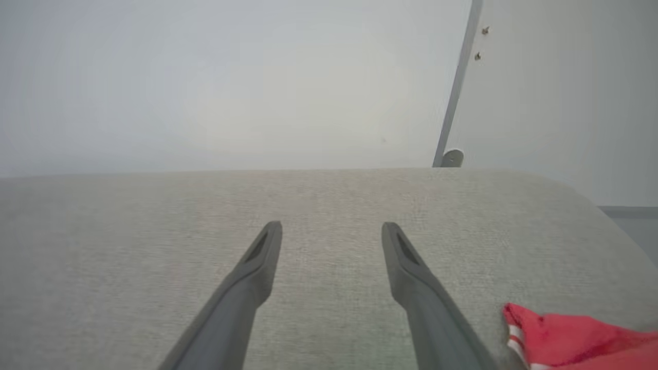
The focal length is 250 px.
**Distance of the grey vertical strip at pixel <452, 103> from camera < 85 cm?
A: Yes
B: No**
A

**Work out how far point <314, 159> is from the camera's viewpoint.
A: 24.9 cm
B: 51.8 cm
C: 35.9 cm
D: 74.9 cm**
B

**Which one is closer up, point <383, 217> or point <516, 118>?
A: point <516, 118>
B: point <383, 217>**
B

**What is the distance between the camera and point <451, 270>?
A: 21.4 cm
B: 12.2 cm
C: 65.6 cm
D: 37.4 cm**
A

